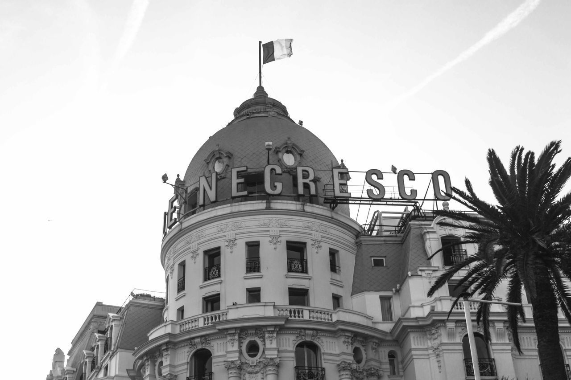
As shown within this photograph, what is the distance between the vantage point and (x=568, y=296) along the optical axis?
38.5m

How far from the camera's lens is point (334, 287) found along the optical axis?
177ft

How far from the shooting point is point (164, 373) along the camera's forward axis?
50375mm

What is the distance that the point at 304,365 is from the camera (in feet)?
161

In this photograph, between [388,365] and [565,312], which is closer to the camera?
[565,312]

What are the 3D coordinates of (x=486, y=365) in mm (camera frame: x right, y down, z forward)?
(13092, 11479, 48250)

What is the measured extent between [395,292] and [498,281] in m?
15.8

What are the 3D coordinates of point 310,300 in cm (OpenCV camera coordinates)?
(175, 782, 5238)

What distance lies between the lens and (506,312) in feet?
161

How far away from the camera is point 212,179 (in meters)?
55.8

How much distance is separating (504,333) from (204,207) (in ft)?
77.5

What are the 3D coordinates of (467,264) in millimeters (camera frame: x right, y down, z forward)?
(9680, 3991, 39438)

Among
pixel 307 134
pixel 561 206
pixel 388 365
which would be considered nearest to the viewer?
pixel 561 206

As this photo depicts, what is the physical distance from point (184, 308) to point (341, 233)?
1306cm

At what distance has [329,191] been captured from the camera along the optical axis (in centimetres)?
5784

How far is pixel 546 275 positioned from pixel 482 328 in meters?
13.5

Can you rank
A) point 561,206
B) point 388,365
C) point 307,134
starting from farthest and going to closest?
point 307,134
point 388,365
point 561,206

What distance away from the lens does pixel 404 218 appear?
2389 inches

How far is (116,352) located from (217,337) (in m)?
12.2

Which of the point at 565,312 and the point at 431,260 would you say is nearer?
the point at 565,312

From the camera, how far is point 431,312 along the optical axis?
4916cm

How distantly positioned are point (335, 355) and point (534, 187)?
19.4 metres

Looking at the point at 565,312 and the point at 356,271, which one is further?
the point at 356,271
